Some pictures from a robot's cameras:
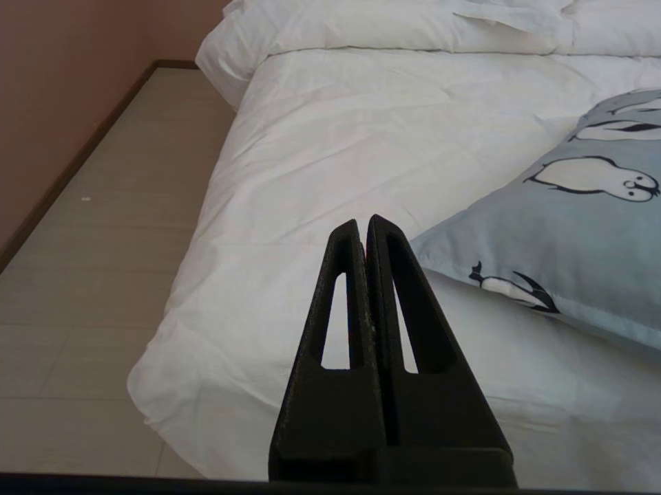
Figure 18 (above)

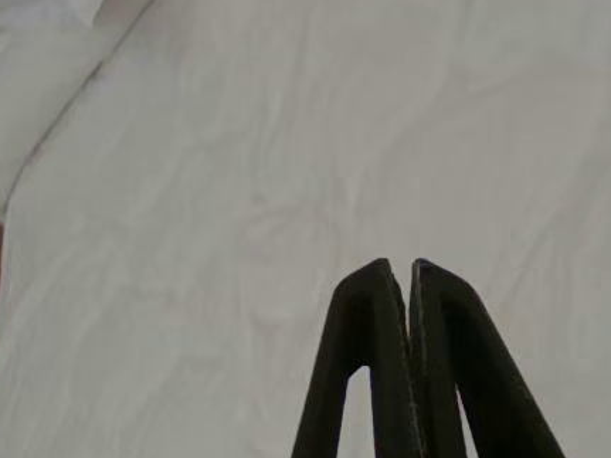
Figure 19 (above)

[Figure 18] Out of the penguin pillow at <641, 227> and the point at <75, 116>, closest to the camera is the penguin pillow at <641, 227>.
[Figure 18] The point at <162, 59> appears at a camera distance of 2.41 m.
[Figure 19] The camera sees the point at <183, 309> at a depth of 1.08 m.
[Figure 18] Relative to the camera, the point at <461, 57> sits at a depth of 1.06 m.
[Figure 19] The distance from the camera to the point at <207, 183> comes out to 1.11 m.
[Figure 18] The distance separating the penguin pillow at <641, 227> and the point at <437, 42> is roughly 0.85 m.
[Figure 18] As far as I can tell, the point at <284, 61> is 0.97 m from the camera.
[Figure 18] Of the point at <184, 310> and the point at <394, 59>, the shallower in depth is the point at <184, 310>.
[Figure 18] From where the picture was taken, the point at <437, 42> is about 1.07 m away.
